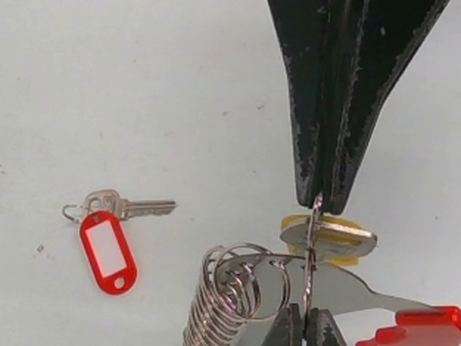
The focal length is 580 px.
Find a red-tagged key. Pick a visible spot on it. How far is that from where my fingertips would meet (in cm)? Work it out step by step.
Where the fingertips would meet: pixel (304, 320), depth ≈ 14.9 cm
Red-tagged key: pixel (111, 261), depth ≈ 30.4 cm
Ahead = object depth - fingertip depth = 30.4 - 14.9 = 15.5 cm
Right of the fingertips ≈ -10.4 cm
Down from the fingertips ≈ -1.3 cm
Distance = sqrt(ahead^2 + right^2 + down^2) = sqrt(15.5^2 + (-10.4)^2 + (-1.3)^2) = 18.7 cm
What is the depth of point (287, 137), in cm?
32.1
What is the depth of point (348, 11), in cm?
10.1
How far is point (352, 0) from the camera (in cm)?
10.0
